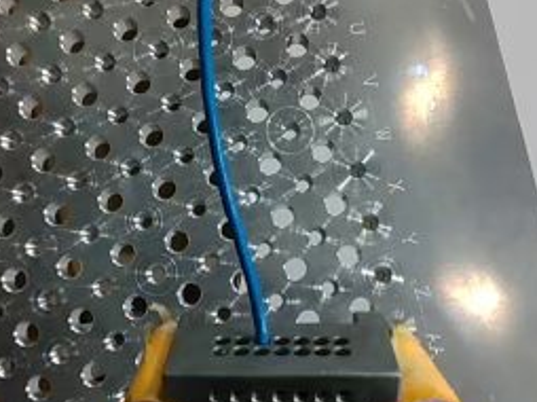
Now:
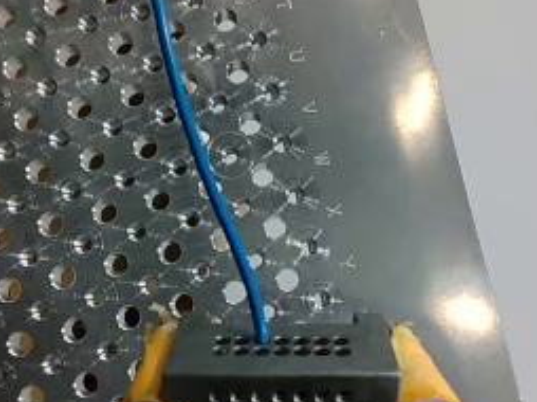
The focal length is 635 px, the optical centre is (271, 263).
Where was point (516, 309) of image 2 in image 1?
out of view
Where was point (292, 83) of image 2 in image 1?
[353, 56]
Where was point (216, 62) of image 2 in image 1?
[275, 35]
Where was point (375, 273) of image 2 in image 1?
[437, 249]
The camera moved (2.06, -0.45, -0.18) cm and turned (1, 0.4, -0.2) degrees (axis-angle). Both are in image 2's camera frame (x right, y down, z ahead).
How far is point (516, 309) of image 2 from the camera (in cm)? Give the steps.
Same point in image 1: out of view, so can't triangulate
Depth: about 24.1 cm
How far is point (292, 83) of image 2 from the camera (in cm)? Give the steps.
Same point in image 1: (353, 56)
Lens distortion: small
Corrected for the turn = (353, 56) rotated by (-1, -0.4, 0.2) degrees = (349, 69)
Disparity in x = 349 - 292 = 57 px
Pixels from centre = 349 - 271 = 78 px
Depth = (focal length * move right - pixels from centre * move ahead) / disparity = (635 * 2.06 - 78 * (-0.18)) / 57 = (1308.1 - (-14.04)) / 57 = 1322.14 / 57 = 23.2 cm
